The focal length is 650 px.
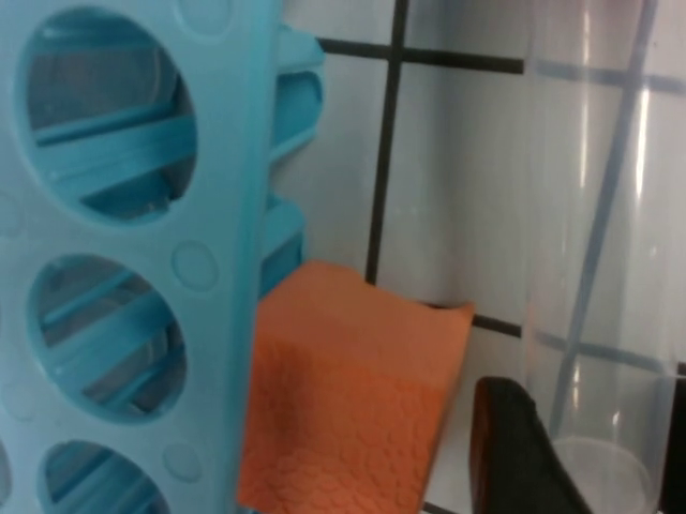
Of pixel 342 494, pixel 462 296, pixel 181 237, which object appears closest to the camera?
pixel 181 237

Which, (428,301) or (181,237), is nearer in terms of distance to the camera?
(181,237)

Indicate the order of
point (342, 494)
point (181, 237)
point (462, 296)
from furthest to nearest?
1. point (462, 296)
2. point (342, 494)
3. point (181, 237)

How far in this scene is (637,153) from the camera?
0.370 ft

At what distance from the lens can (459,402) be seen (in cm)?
13.8

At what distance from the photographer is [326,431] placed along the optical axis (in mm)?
107

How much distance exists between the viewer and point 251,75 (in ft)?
0.26

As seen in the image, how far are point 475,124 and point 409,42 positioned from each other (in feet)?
0.07

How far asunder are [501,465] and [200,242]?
4.8cm

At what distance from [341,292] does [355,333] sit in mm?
15

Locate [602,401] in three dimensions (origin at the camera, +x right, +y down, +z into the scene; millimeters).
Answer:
(49, 26, 125)

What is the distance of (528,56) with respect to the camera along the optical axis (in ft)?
0.38

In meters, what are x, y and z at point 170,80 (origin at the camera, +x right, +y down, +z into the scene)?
(-0.034, -0.036, 0.129)

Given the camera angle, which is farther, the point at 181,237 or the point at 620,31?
the point at 620,31

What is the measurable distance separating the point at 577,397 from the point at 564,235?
32mm

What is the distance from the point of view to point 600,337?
122 mm

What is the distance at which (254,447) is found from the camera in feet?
0.36

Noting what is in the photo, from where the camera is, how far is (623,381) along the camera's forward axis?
123 millimetres

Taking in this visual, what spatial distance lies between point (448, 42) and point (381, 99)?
0.054 feet

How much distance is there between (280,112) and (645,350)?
0.267 ft

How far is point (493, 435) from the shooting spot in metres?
0.09

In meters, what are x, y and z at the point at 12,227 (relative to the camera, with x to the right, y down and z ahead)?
(-0.049, -0.005, 0.096)

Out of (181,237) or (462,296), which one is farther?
(462,296)
